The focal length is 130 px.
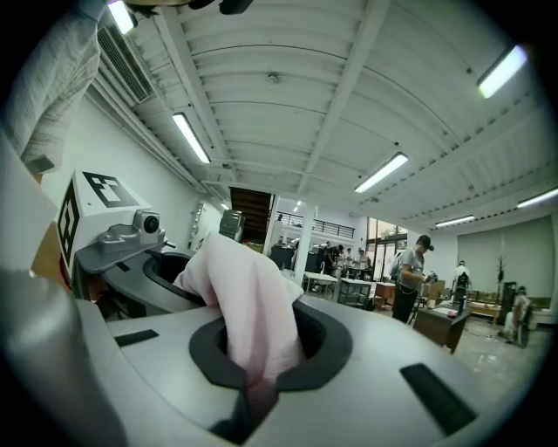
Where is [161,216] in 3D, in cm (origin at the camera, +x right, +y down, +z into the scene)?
(-292.2, -27.9, 273.0)

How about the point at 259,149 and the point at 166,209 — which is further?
the point at 166,209

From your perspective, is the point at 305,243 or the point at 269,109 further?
the point at 305,243

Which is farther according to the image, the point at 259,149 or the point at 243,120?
the point at 259,149

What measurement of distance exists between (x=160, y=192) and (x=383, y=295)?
250.78 inches

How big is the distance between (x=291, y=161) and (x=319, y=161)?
0.546m

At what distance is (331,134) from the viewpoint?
5.207 ft

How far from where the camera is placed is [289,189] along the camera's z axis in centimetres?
330.5

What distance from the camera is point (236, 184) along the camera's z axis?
3.352 m

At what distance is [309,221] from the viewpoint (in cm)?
323.0

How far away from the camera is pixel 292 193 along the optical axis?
3.281 metres

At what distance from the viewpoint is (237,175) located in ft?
10.649

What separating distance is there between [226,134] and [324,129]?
164.5 cm

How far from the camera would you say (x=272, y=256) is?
3.334 meters

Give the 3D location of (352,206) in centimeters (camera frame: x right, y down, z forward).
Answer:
(212.0, -58.7, 328.6)

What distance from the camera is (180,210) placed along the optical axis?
3.423 meters

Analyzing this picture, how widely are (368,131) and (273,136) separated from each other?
141.9cm
